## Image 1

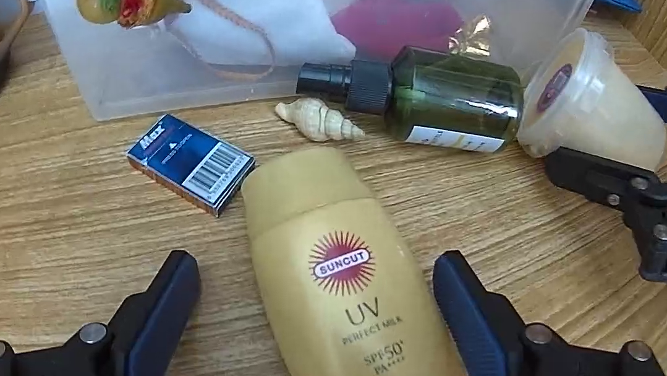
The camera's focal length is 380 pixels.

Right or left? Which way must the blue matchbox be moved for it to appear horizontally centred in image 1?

right

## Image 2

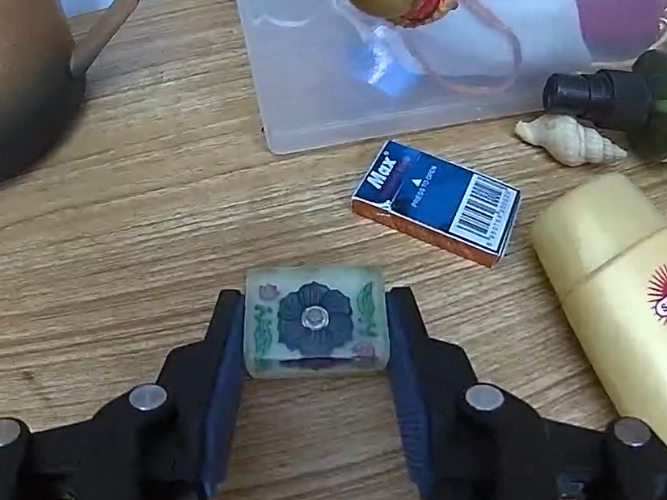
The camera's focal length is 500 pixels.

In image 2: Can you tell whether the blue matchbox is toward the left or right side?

right

